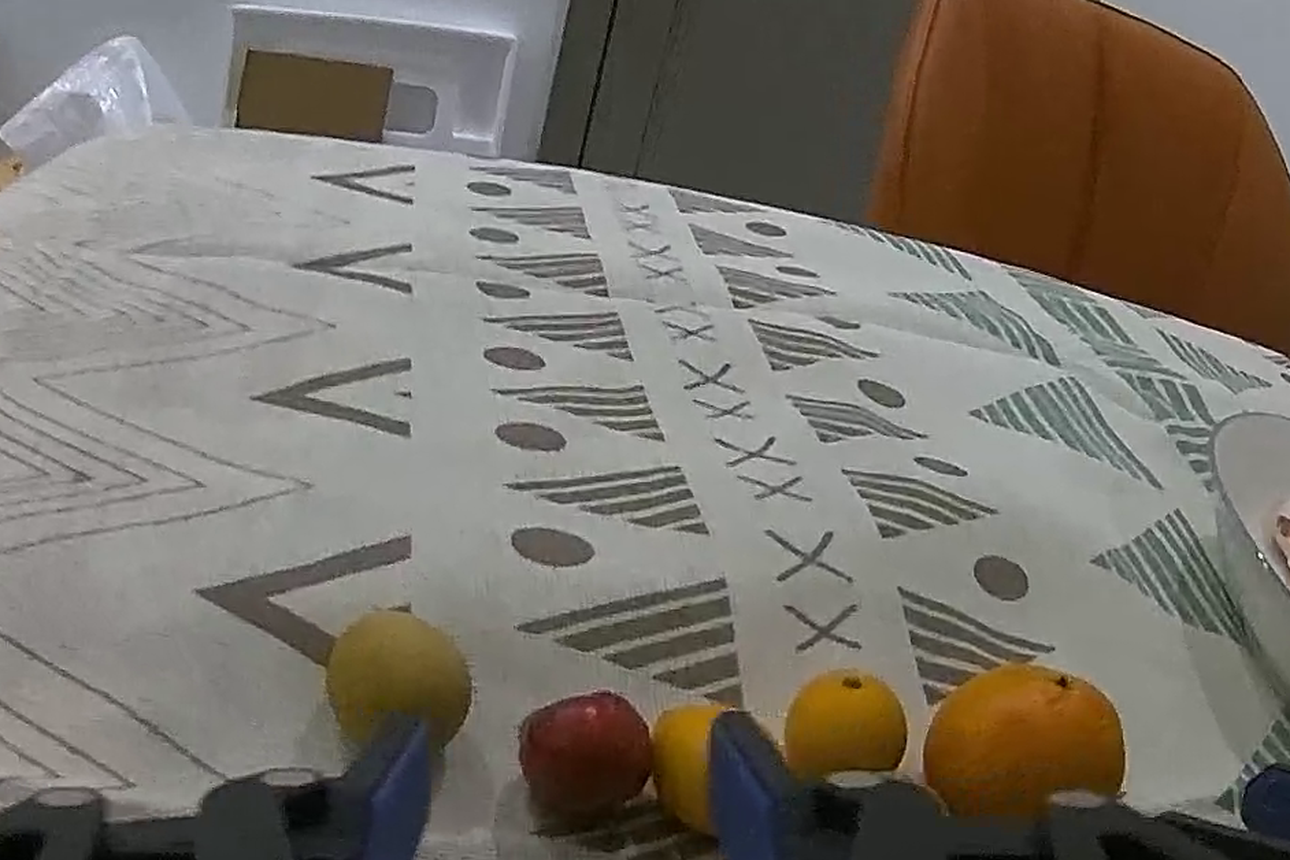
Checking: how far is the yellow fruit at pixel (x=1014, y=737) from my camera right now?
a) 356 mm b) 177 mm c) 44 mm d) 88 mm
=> b
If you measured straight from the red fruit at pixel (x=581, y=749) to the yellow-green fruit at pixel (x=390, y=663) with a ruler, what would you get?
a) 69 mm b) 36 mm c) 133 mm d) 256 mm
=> b
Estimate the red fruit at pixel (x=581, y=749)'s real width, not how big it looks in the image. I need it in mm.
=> 23 mm
